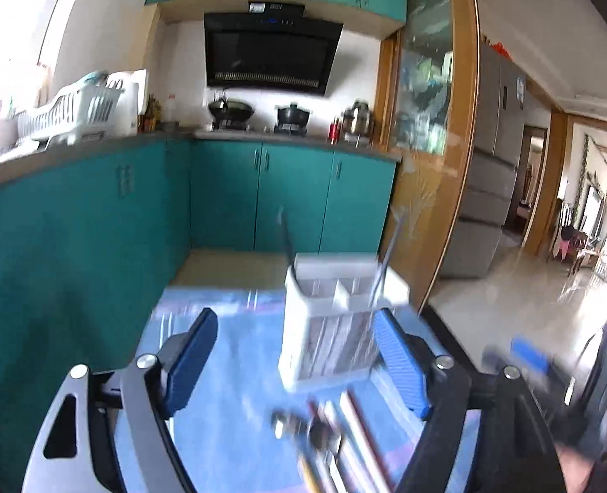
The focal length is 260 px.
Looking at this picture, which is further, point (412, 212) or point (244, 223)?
point (244, 223)

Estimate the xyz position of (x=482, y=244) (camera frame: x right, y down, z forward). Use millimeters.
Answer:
(1365, -9, 1604)

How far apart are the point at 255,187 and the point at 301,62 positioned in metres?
0.958

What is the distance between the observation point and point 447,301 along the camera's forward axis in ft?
4.803

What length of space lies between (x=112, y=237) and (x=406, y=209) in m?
1.437

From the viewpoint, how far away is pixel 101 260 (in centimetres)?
56.6

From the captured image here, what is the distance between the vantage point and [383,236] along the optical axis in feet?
5.510

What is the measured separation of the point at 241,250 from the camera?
160.5 centimetres

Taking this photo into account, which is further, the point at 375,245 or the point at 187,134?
the point at 375,245

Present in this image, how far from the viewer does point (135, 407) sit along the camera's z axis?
0.048 meters

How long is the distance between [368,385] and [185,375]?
0.337 m

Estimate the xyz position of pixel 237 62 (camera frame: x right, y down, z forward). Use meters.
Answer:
(-0.443, -1.273, 1.389)

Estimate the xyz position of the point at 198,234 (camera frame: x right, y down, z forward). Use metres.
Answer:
(-0.661, -0.074, 1.517)

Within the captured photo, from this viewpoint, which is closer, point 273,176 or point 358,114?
point 273,176

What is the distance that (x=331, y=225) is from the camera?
160.5 centimetres

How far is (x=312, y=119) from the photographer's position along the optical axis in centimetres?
176.4

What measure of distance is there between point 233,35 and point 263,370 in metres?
1.804

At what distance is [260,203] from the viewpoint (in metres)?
1.490

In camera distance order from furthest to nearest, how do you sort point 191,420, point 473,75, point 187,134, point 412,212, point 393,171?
point 393,171, point 412,212, point 187,134, point 473,75, point 191,420

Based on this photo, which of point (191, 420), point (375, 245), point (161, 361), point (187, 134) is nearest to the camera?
point (161, 361)

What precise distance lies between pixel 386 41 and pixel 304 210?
61.65 inches

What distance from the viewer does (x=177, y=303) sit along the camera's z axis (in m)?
0.430

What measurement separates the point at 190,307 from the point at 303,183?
1.166m
